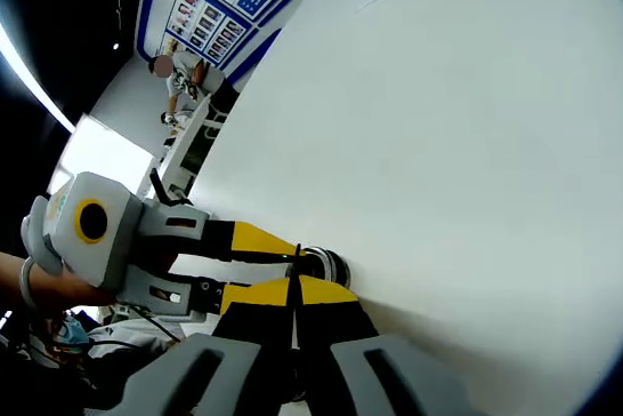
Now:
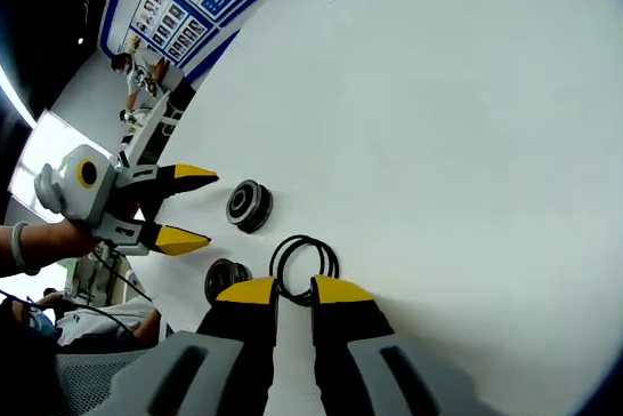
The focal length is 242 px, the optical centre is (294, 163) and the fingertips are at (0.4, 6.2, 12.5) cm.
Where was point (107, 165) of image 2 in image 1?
[125, 202]
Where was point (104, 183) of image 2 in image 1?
[119, 234]
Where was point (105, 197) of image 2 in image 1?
[124, 250]
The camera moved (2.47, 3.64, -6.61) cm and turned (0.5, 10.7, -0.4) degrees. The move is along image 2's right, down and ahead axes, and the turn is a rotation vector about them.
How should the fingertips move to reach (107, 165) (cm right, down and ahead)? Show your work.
Same point in image 1: (125, 202)
Lens distortion: too large to triangulate
Depth: about 20.5 cm
Right of the camera: about -20.2 cm
Down from the camera: about 0.2 cm
From the fingertips = (right, down, depth) - fingertips = (-20.2, 0.2, 20.5) - (0.4, 6.2, 12.5) = (-20.6, -6.0, 8.0) cm
Between the fingers? no
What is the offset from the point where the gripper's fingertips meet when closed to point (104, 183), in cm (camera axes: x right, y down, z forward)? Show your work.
Same point in image 1: (119, 234)
Lens distortion: too large to triangulate
Depth: about 19.6 cm
Right of the camera: about -20.0 cm
Down from the camera: about 2.1 cm
From the fingertips = (right, down, depth) - fingertips = (-20.0, 2.1, 19.6) - (0.4, 6.2, 12.5) = (-20.4, -4.1, 7.1) cm
Between the fingers? no
